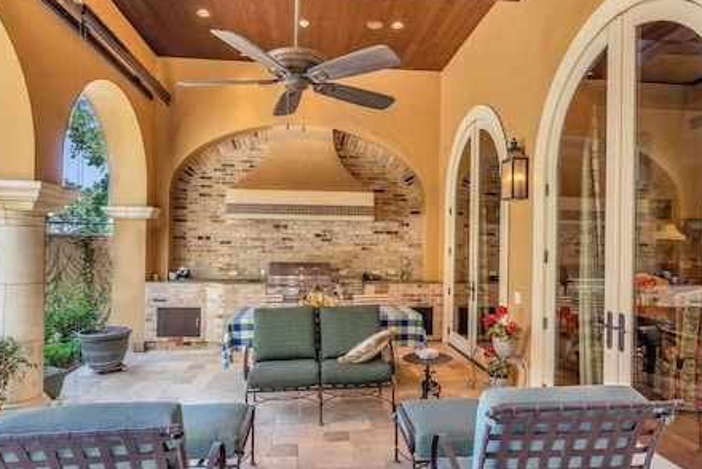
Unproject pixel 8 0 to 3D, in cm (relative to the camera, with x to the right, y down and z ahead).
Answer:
(-244, -167, 333)

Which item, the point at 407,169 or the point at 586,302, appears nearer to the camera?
the point at 586,302

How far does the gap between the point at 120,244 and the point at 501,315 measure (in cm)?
510

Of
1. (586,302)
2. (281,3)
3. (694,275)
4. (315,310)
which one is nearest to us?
(694,275)

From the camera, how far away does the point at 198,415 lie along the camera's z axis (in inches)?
97.6

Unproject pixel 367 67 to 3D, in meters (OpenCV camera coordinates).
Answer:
(0.12, -1.09, 2.97)

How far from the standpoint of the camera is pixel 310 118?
275 inches

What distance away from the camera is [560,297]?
361 cm

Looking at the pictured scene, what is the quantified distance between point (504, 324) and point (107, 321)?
210 inches

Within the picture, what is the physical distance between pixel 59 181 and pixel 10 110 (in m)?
0.66

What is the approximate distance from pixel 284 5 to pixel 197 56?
2.22m

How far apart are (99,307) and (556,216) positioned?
5.91 meters

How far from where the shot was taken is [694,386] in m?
2.40

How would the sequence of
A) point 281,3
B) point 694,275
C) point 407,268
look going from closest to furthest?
point 694,275 → point 281,3 → point 407,268

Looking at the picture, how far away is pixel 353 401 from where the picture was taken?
4110mm

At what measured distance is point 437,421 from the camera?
2386mm

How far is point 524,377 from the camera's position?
13.0 feet

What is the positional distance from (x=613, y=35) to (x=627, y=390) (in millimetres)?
2512

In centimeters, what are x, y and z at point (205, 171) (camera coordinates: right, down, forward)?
(-231, -99, 721)

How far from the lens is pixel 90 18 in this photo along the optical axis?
4.41 metres

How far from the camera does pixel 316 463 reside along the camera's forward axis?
2917mm

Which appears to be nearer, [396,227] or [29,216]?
[29,216]

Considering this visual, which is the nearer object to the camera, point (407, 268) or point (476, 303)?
point (476, 303)
